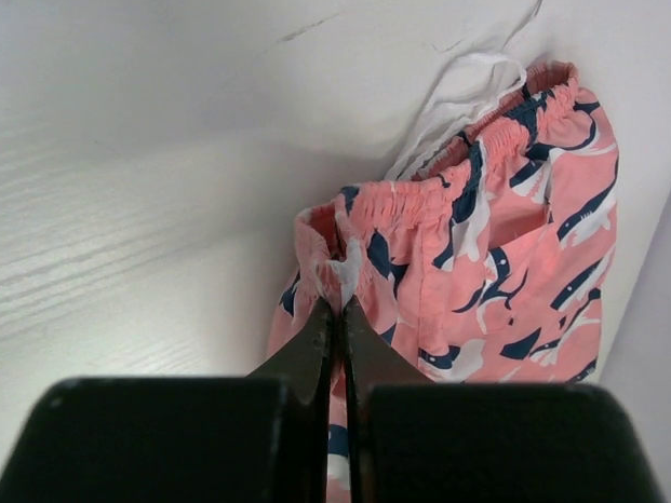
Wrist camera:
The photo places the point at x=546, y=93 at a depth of 262 mm.
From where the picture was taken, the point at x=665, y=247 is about 580 mm away.
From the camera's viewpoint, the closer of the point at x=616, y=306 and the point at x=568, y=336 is the point at x=568, y=336.
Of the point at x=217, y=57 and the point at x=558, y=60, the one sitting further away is the point at x=558, y=60.
